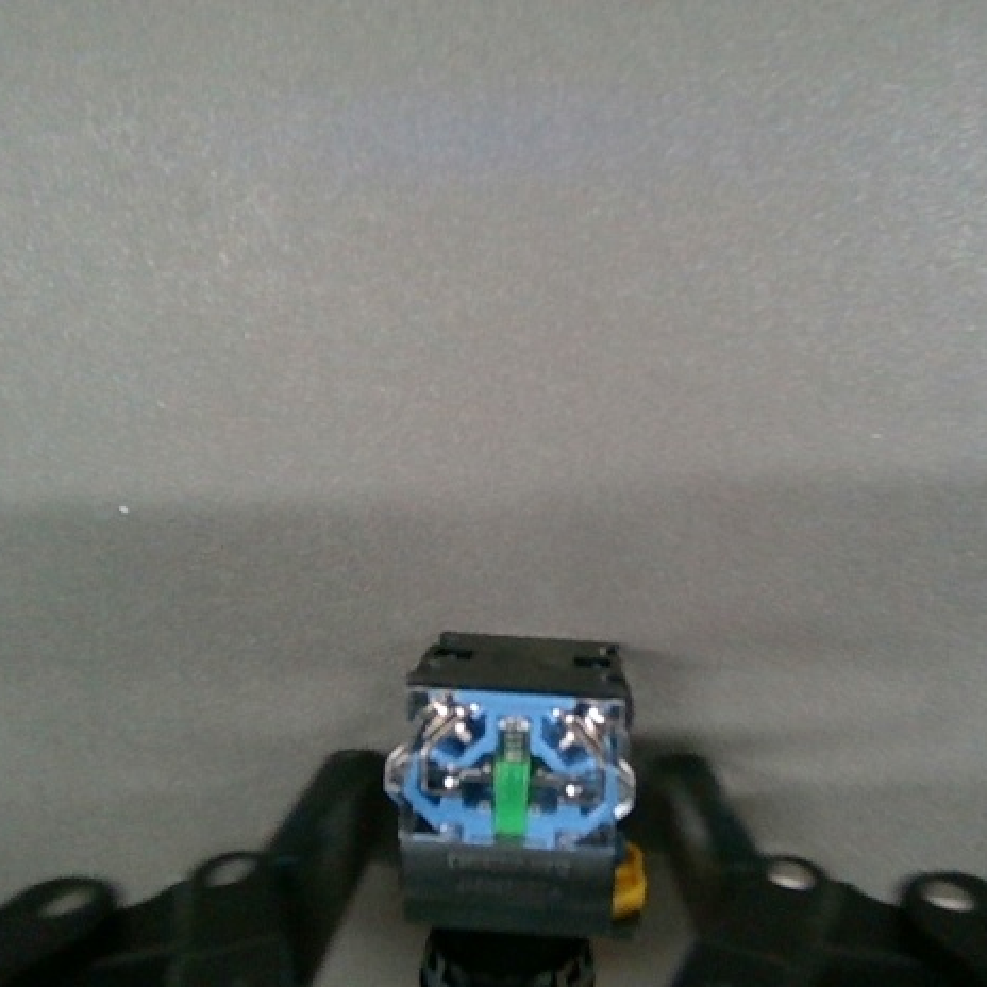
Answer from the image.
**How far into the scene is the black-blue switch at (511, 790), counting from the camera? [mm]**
122 millimeters

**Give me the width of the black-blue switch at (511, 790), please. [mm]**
38 millimeters

